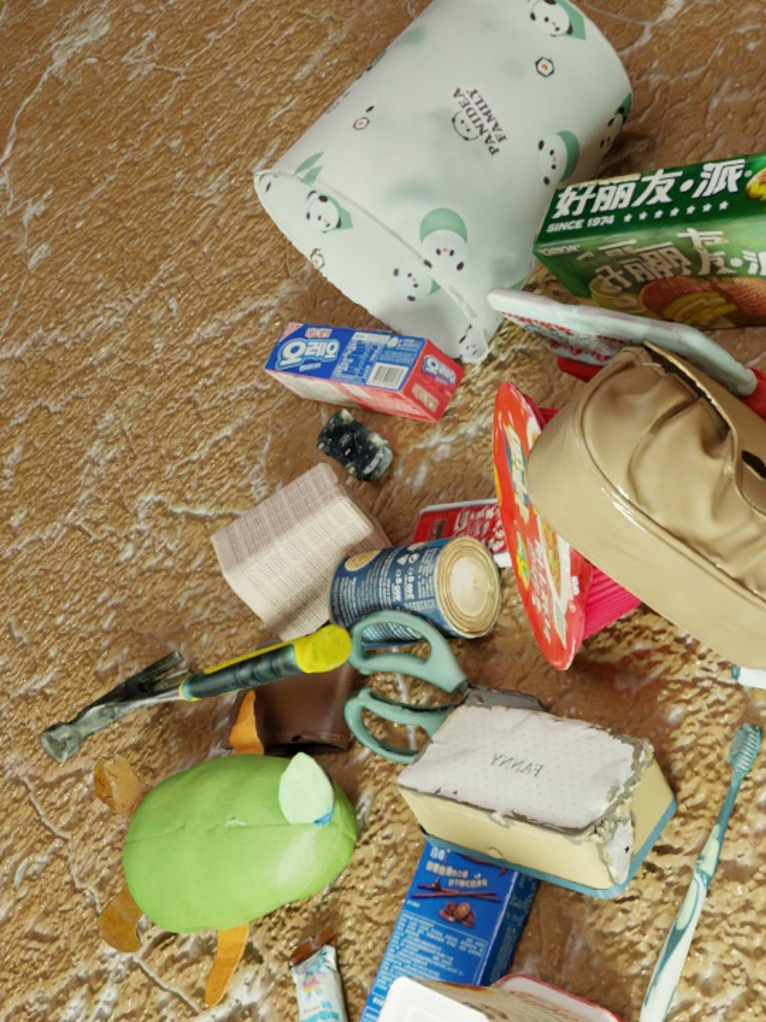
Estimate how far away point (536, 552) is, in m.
0.825
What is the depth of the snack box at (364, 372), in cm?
115.3
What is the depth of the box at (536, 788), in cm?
81.4
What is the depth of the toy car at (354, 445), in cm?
112.3
